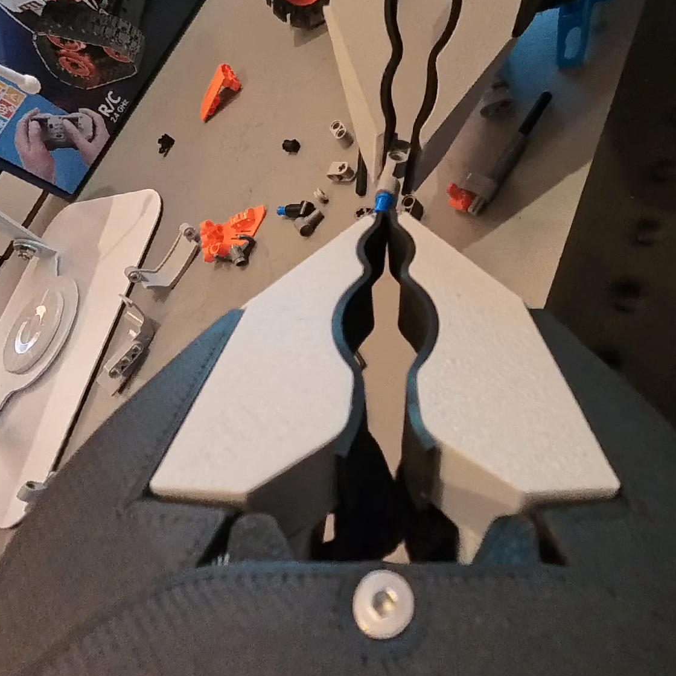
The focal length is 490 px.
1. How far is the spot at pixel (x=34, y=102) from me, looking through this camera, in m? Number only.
0.396
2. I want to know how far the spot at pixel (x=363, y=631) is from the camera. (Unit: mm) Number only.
53
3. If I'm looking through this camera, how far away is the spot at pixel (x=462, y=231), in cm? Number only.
19.6
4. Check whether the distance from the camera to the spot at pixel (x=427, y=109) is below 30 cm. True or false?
True.
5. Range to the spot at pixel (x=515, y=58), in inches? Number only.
8.1
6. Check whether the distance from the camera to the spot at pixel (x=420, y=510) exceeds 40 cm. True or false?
False.
